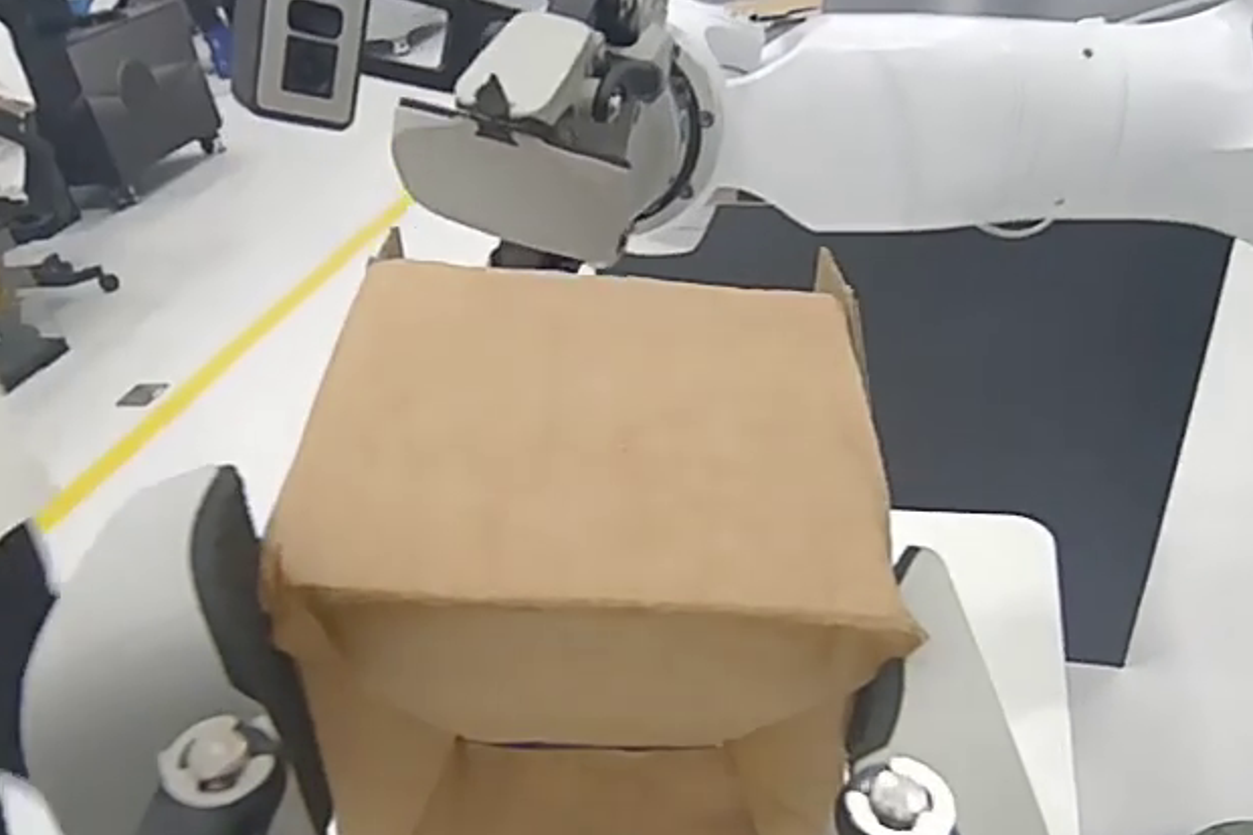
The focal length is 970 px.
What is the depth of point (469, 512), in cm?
11.5
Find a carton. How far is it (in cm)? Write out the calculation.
Position in the image: (579, 591)
Opposite edges: (264, 596), (905, 611)
Size in pixels = sqrt((905 - 264)^2 + (611 - 596)^2) = 641 px
Actual size: about 7.2 cm
Distance from the camera = focal length * actual size / size in pixels = 970 * 7.2 / 641 = 10.9 cm
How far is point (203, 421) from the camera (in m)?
2.43
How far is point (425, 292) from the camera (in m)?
0.14
